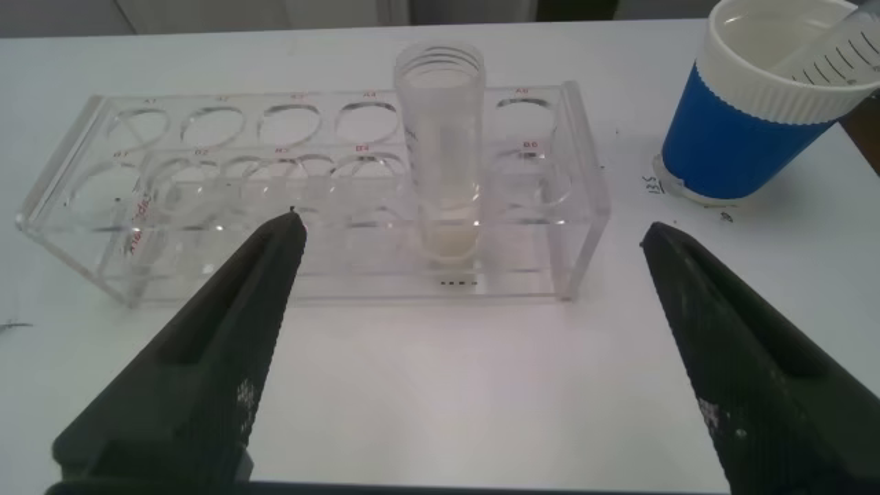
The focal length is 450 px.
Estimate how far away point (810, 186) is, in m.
0.265
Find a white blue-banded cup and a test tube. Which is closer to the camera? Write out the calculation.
White blue-banded cup: pixel (752, 116), depth ≈ 20.0 cm
Test tube: pixel (437, 68), depth ≈ 14.7 cm
Depths: 14.7 < 20.0
Closer to the camera: test tube
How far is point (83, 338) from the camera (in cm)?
22.4
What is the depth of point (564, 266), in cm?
23.2
